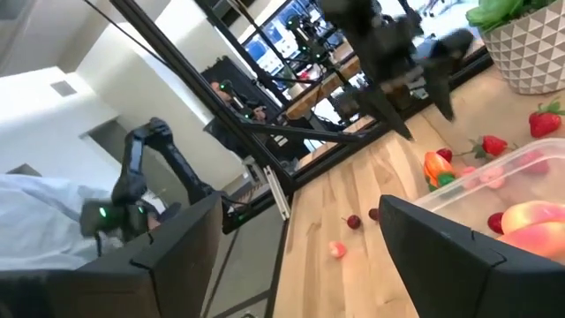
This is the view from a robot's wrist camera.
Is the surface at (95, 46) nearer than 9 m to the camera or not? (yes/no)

yes

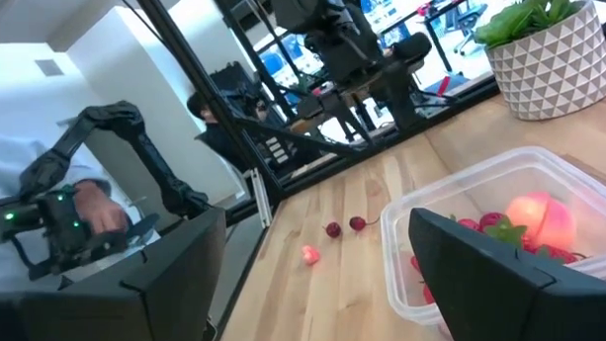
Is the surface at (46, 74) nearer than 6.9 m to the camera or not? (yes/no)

yes

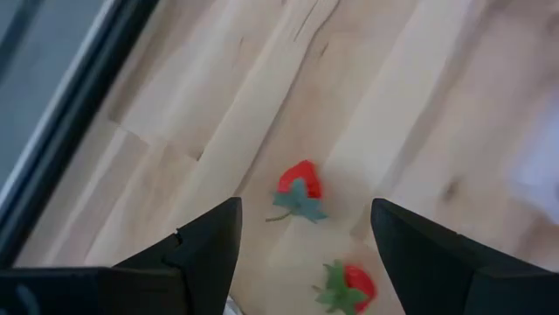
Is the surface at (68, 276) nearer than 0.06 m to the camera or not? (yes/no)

yes

